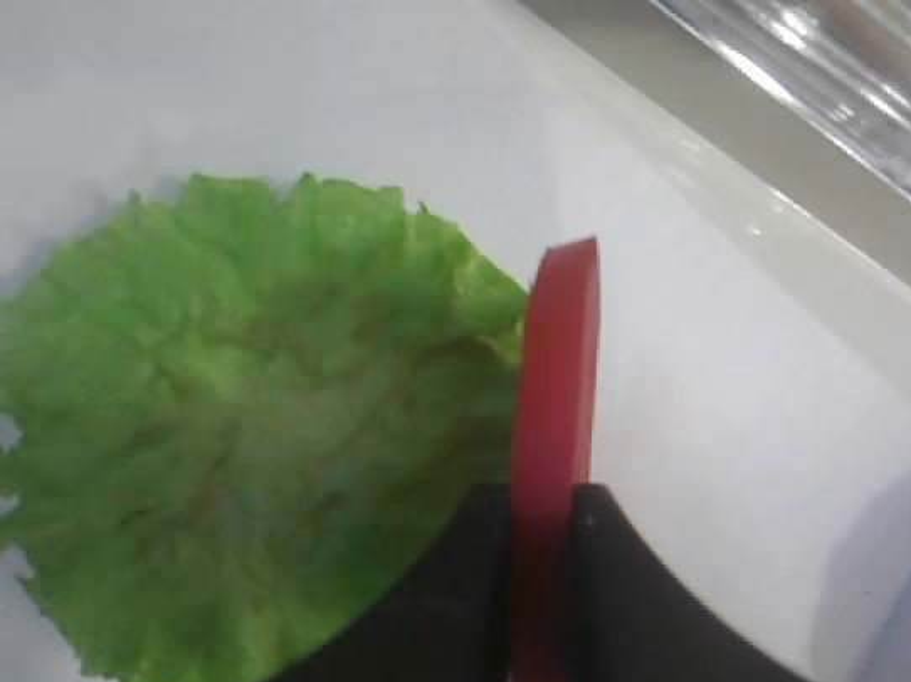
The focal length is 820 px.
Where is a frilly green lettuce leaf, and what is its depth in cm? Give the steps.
Pixel: (254, 437)
Endpoints: (29, 559), (474, 246)
Size in the image = sqrt((474 - 29)^2 + (559 - 246)^2) = 544 px
Physical size ≈ 11.0 cm
Distance from the camera = focal length * physical size / size in the image = 820 * 11.0 / 544 = 16.6 cm
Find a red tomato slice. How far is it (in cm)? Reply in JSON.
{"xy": [553, 422], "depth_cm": 10.7}
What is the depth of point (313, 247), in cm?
16.9
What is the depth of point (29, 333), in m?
0.16
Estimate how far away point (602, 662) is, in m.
0.07
